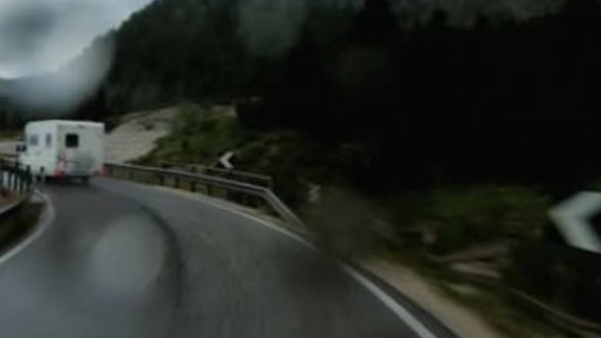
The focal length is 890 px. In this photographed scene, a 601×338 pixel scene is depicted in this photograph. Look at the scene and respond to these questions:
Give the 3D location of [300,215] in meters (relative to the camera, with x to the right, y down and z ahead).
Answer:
(-0.01, 1.35, 25.70)

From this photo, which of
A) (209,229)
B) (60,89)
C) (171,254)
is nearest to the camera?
(171,254)

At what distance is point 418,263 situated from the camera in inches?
647

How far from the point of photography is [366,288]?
1220 cm

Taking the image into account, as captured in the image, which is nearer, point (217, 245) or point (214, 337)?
point (214, 337)

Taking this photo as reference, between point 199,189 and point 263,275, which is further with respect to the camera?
point 199,189

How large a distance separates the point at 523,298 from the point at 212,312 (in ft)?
16.3

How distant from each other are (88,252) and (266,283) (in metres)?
4.49

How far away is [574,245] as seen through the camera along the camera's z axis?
10235 mm

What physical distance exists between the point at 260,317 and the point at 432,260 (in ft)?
30.6

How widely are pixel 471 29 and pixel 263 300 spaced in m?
58.5

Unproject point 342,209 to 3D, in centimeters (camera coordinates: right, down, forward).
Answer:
(102, 100, 2199)

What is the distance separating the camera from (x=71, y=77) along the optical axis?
2398 inches

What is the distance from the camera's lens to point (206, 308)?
988 centimetres

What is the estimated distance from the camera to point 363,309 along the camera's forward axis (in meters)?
10.3

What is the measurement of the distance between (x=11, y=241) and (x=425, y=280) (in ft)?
26.9

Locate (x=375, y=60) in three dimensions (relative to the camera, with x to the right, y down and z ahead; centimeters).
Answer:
(550, -794, 6502)

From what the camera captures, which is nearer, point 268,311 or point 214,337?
point 214,337

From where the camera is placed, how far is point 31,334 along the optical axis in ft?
27.0

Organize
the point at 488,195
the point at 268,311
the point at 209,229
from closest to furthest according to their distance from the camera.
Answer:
the point at 268,311, the point at 209,229, the point at 488,195

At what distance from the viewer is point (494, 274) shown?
16.3m

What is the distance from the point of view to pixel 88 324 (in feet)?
28.5

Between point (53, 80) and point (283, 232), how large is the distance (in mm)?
40416
